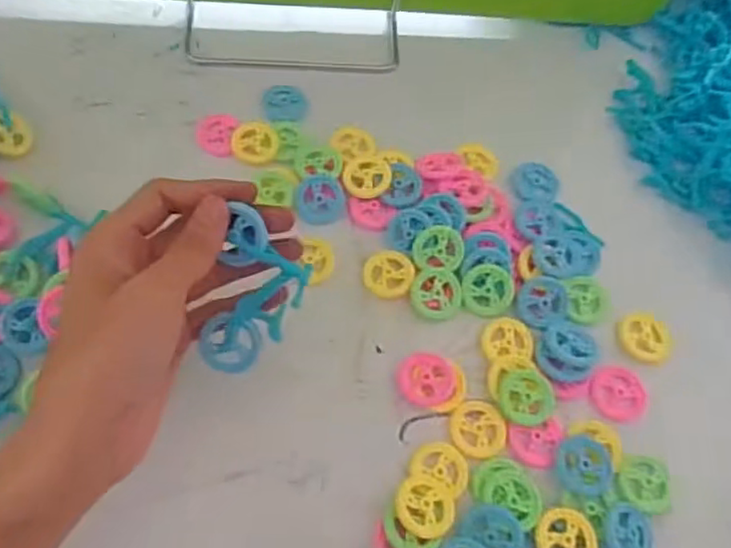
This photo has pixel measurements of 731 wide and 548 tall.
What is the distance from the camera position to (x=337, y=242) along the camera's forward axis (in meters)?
0.383

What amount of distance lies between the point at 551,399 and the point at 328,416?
4.77 inches

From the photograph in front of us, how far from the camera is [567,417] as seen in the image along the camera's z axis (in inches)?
14.28

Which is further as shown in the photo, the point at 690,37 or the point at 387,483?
the point at 690,37

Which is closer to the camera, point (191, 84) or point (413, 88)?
point (191, 84)

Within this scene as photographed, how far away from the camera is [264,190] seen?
0.384m

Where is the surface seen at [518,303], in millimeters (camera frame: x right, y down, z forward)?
(87, 17, 382)

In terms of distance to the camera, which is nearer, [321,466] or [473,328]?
[321,466]

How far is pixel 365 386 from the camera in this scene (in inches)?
13.96

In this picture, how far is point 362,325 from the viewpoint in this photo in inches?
14.40

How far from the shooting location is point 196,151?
394mm

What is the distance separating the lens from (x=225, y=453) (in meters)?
0.333

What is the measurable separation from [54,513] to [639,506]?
286mm

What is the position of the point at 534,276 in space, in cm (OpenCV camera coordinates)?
(9.7, 0.1, 38.5)

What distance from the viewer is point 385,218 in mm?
392

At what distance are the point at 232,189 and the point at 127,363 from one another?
0.289 feet

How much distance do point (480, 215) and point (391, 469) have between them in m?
0.157

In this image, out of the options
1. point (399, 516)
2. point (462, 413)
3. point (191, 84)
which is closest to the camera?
point (399, 516)

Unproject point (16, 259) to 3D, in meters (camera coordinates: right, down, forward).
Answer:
(-0.196, -0.008, 0.338)

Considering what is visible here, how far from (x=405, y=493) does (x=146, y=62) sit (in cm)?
31.8

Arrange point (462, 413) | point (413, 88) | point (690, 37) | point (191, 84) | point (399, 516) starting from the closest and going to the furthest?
point (399, 516), point (462, 413), point (191, 84), point (690, 37), point (413, 88)

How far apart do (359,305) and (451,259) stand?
6.1cm

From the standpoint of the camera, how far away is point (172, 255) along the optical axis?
25.0 cm
